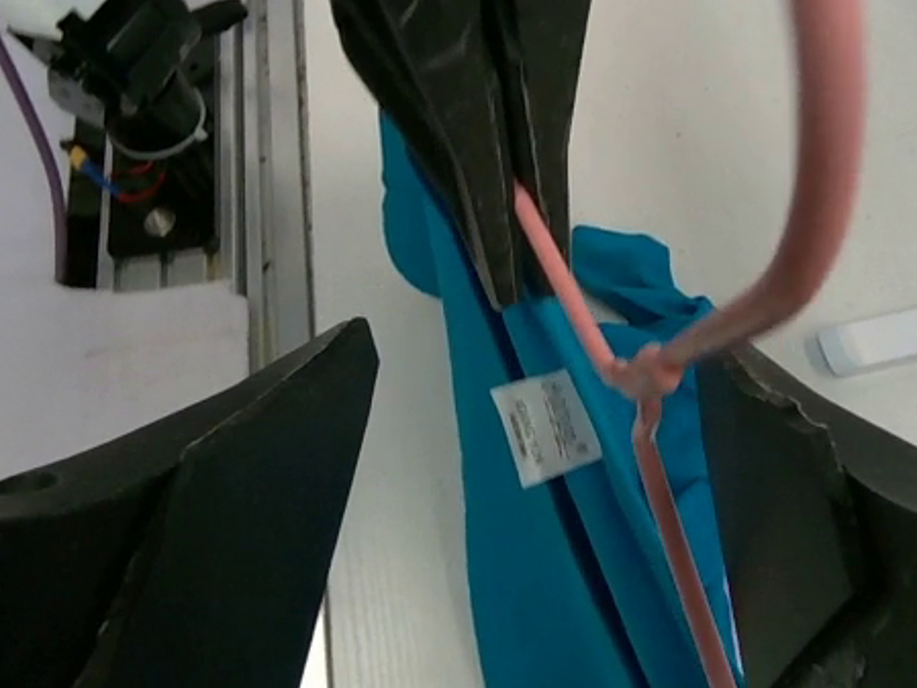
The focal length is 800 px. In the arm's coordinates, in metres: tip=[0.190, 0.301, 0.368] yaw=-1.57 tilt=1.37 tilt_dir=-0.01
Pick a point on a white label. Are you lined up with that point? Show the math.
White label: at (542, 413)
Spot straight below the gripper: (528, 422)
Error right in the picture ≈ 0.003 m
Error up in the picture ≈ 0.002 m
Picture right, in the arm's axes = (cos(yaw), sin(yaw)) = (cos(-1.57), sin(-1.57)) = (0.001, -1.000)
Picture up, in the arm's axes = (-sin(yaw), cos(yaw)) = (1.000, 0.001)
Move = error right * picture right + error up * picture up = 0.003 * (0.001, -1.000) + 0.002 * (1.000, 0.001) = (0.002, -0.003) m
Goal = tip + move = (0.190, 0.301) + (0.002, -0.003) = (0.192, 0.298) m
Length of the move = sqrt(0.002^2 + (-0.003)^2) = 0.004 m
Lined up (within 0.02 m)? 0.004 < 0.02, so yes
